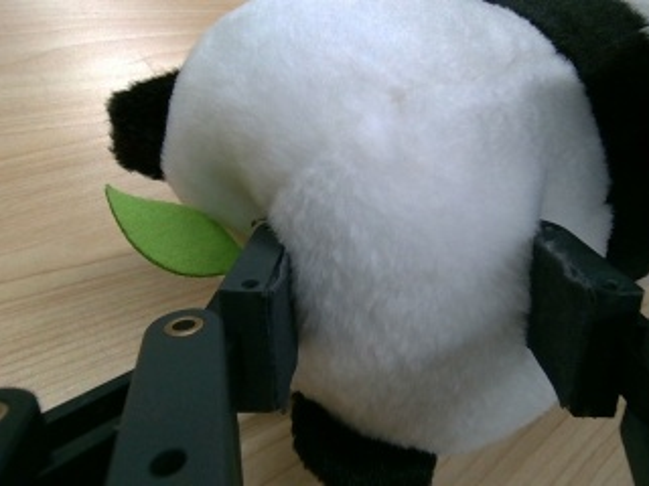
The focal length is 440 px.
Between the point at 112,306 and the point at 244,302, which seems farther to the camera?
the point at 112,306

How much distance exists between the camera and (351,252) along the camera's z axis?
0.312ft

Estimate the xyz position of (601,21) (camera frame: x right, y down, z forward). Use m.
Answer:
(0.069, -0.055, 0.102)

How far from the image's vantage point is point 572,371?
2.76 inches

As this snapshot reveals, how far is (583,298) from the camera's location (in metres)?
0.067

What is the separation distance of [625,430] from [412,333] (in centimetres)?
4.2

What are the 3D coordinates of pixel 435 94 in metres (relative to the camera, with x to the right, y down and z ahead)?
(0.025, -0.034, 0.098)

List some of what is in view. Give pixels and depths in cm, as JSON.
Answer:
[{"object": "green felt leaf", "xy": [173, 233], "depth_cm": 12.2}]

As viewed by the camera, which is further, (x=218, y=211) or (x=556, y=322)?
(x=218, y=211)

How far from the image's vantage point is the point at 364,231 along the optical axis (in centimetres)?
9.4

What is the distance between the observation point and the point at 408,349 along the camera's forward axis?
3.76 inches

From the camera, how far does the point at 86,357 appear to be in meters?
0.145

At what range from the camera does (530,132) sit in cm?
9.9

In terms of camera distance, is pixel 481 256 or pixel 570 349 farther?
pixel 481 256

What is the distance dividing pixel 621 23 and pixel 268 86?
0.087 metres

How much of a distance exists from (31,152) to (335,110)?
0.151 metres

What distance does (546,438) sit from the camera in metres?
0.160
